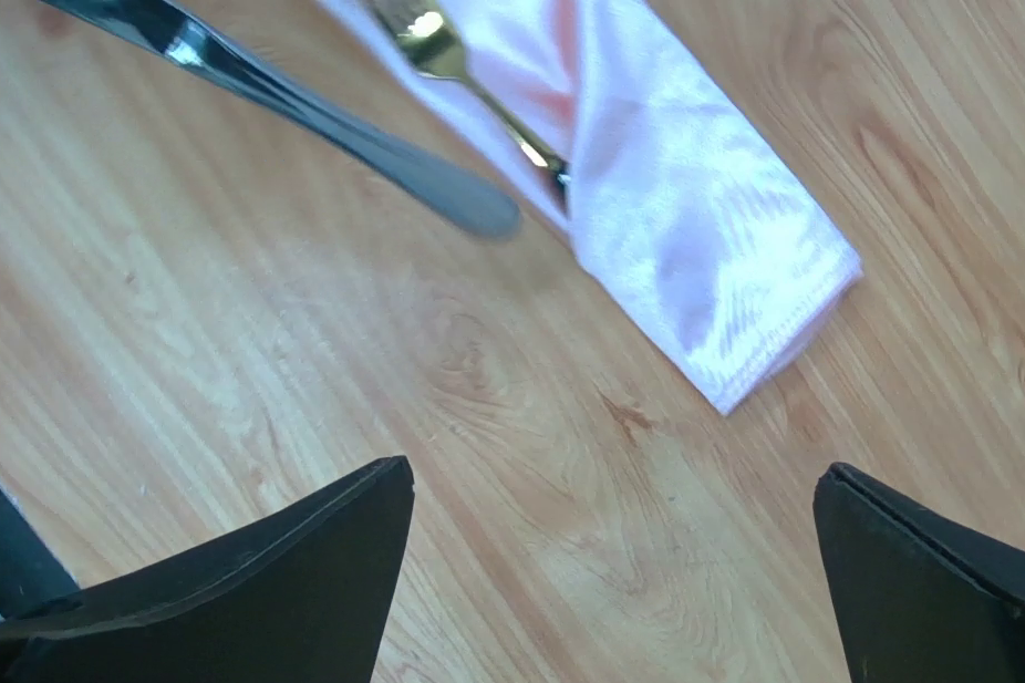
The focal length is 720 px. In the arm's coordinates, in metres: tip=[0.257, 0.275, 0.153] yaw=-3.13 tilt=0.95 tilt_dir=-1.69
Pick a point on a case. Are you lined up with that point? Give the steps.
Case: pixel (694, 216)
Spot straight below the gripper: (555, 457)
Offset right in the image ≈ 0.051 m
Offset up in the image ≈ 0.093 m
Image right, in the arm's axes = (cos(yaw), sin(yaw)) = (cos(-3.13), sin(-3.13)) = (-1.000, -0.012)
Image up, in the arm's axes = (-sin(yaw), cos(yaw)) = (0.012, -1.000)
Move = offset right × image right + offset up × image up = 0.051 × (-1.000, -0.012) + 0.093 × (0.012, -1.000) = (-0.050, -0.094) m
Goal = tip + move = (0.257, 0.275) + (-0.050, -0.094) = (0.207, 0.181) m
Distance to move = √((-0.050)² + (-0.094)²) = 0.106 m
Lined up (within 0.02 m)? 0.106 ≥ 0.02, so no
